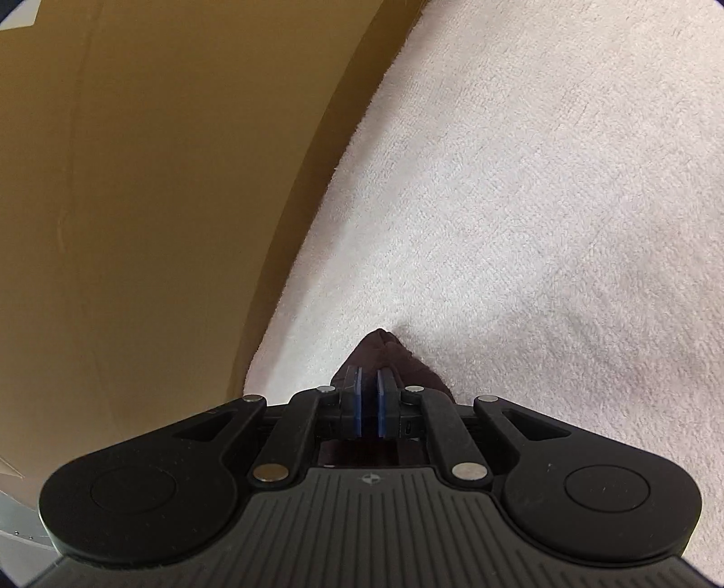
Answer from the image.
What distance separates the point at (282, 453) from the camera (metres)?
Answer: It's 0.064 metres away.
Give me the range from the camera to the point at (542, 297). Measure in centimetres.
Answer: 11.5 centimetres, roughly.
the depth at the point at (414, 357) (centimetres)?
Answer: Depth: 16.3 centimetres.
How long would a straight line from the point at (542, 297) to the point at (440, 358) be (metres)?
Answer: Roughly 0.057 metres.
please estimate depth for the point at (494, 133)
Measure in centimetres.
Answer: It's 12.1 centimetres away.
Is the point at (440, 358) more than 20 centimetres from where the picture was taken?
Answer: no
